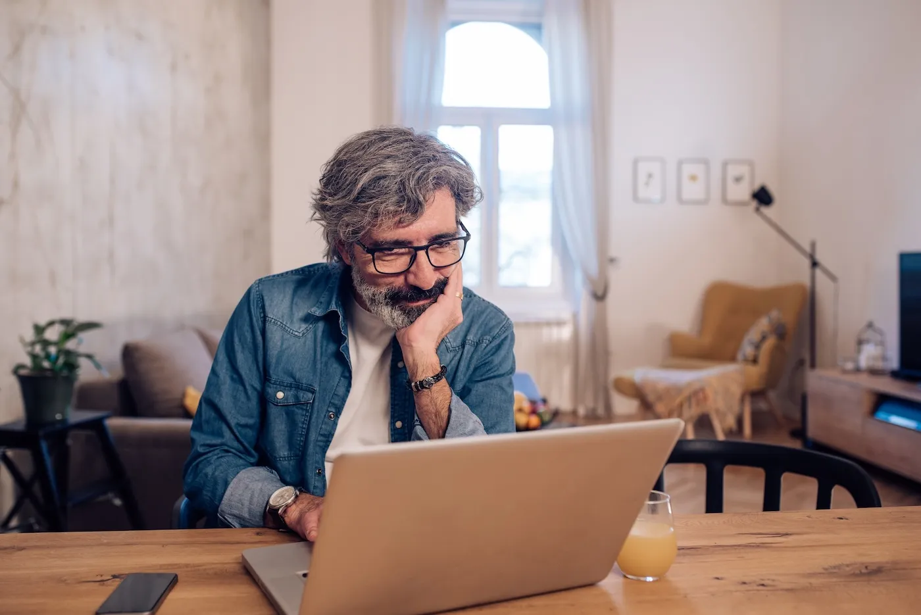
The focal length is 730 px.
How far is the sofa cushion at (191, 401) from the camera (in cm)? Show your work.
Opposite edges: (195, 388), (187, 413)
Real size ≈ 9.3 cm
Size in pixels = √((195 - 187)² + (413 - 388)²) = 26 px
Depth = focal length · real size / size in pixels = 730 · 9.3 / 26 = 261.1 cm
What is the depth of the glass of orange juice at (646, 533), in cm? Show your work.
Opposite edges: (668, 495), (627, 577)
Real size ≈ 10.4 cm
Size in pixels = √((668 - 627)² + (577 - 495)²) = 92 px
Depth = focal length · real size / size in pixels = 730 · 10.4 / 92 = 82.5 cm
